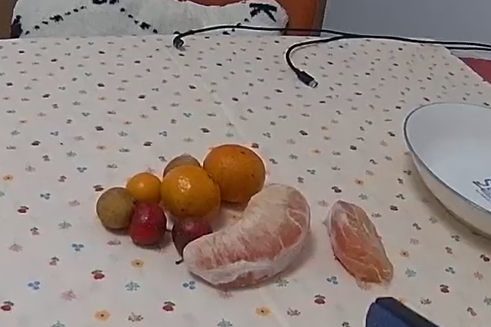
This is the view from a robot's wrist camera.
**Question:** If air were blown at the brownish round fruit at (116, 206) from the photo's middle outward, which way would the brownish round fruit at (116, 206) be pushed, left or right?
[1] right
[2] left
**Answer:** 2

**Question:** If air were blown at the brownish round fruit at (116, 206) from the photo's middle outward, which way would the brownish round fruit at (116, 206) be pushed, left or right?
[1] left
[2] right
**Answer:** 1

